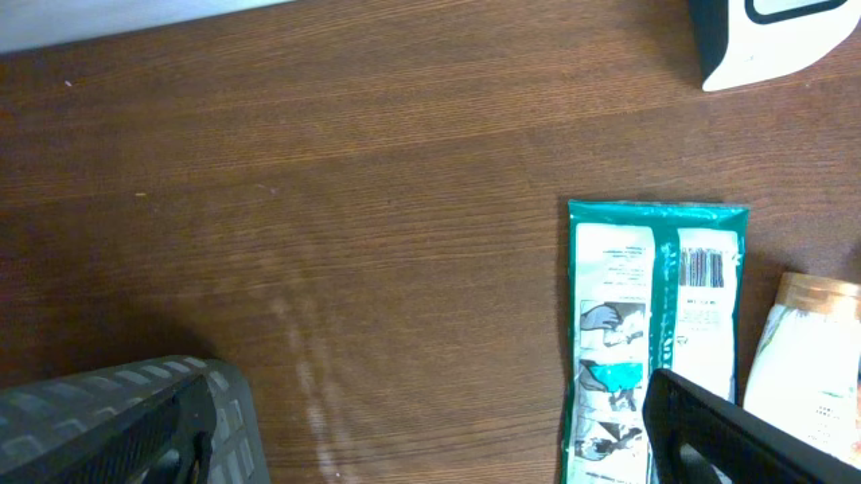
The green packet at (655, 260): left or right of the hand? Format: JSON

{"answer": "right"}

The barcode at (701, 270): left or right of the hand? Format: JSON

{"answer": "right"}

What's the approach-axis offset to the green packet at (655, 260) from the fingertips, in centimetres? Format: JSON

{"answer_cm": 23.4}

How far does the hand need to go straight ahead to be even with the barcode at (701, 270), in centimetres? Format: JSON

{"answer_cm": 22.8}

